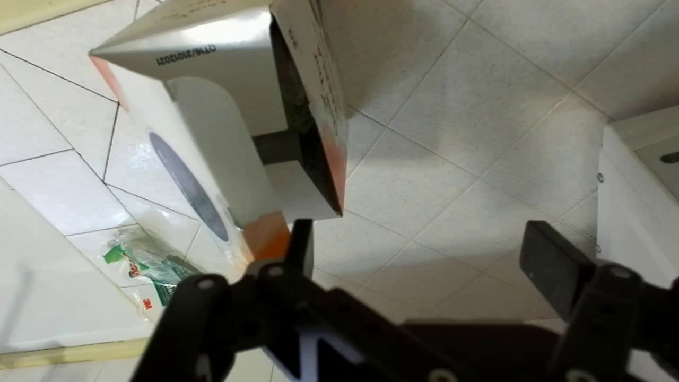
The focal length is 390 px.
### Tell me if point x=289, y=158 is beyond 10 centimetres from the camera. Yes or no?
Yes.

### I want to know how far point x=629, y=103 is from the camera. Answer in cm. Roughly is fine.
32 centimetres.

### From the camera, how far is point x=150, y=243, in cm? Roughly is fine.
47 centimetres.

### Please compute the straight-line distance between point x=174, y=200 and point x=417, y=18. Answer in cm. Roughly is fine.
31 centimetres.

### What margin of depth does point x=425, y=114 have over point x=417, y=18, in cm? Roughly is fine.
5 centimetres.

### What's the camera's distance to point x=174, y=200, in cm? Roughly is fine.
42 centimetres.

